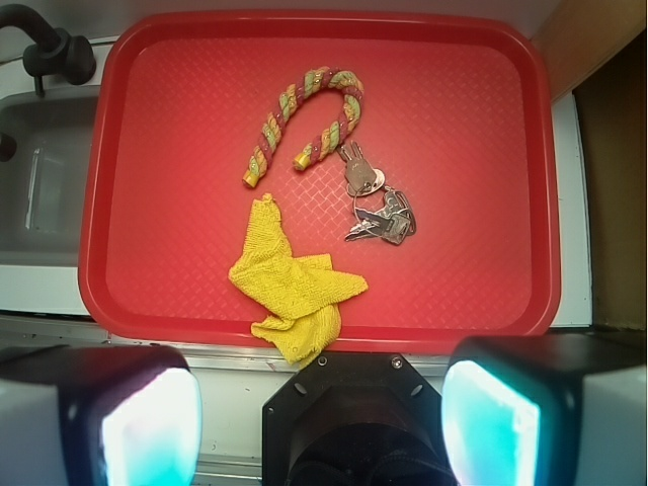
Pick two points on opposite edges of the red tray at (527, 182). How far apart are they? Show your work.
True size ≈ 43.3 cm
Opposite edges: (90, 170), (556, 190)
Apparent size = √((556 - 90)² + (190 - 170)²) = 466 px
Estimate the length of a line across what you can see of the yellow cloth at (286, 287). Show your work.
True size ≈ 11.1 cm
Opposite edges: (243, 248), (338, 334)
Apparent size = √((338 - 243)² + (334 - 248)²) = 128 px
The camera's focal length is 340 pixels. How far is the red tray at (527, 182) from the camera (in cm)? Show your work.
Depth = focal length × true size / apparent size = 340 × 43.3 / 466 = 31.6 cm
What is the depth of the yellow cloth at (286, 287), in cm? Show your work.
Depth = focal length × true size / apparent size = 340 × 11.1 / 128 = 29.5 cm
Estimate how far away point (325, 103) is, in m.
0.32
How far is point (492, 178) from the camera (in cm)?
30.8
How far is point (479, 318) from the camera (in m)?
0.30
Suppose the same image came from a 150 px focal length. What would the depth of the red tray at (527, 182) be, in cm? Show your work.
Depth = focal length × true size / apparent size = 150 × 43.3 / 466 = 13.9 cm
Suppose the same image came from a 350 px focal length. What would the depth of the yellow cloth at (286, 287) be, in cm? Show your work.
Depth = focal length × true size / apparent size = 350 × 11.1 / 128 = 30.4 cm
